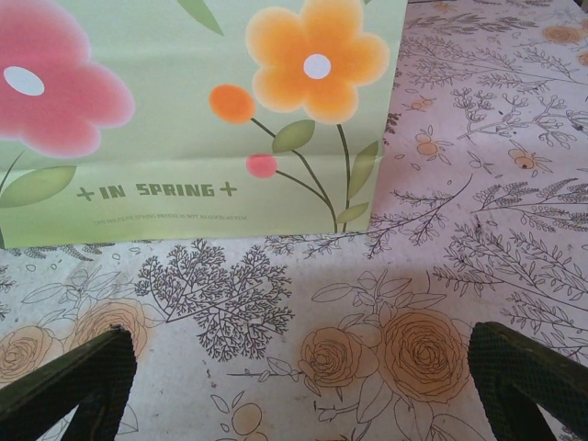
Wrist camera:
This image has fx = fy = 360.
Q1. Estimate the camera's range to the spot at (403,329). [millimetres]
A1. Maybe 161mm.

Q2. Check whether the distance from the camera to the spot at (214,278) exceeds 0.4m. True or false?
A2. False.

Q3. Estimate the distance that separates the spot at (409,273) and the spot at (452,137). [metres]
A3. The distance is about 0.106m.

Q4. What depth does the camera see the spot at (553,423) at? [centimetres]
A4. 13.6cm.

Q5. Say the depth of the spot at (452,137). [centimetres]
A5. Close to 23.0cm.

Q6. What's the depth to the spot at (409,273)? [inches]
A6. That's 7.0in.

